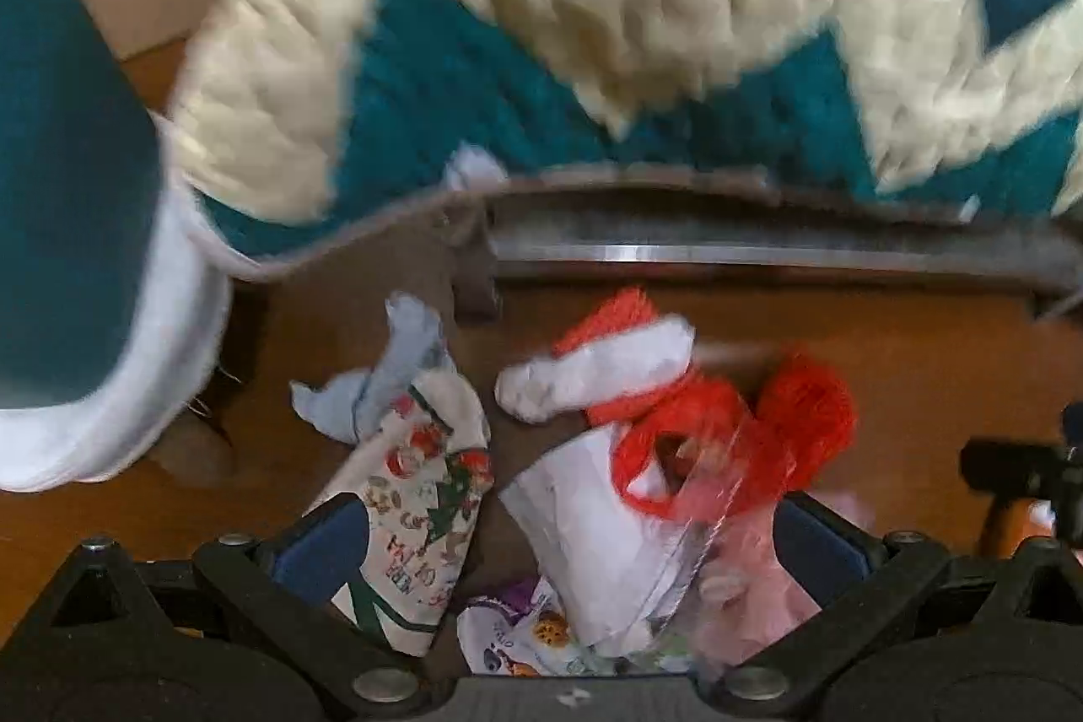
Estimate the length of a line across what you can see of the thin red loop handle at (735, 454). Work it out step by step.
Real span ≈ 9.9 cm
Endpoints: (718, 379), (748, 509)
Apparent span = sqrt((748 - 718)^2 + (509 - 379)^2) = 133 px
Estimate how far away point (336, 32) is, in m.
0.181
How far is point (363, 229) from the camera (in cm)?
28.2
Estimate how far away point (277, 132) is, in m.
0.198
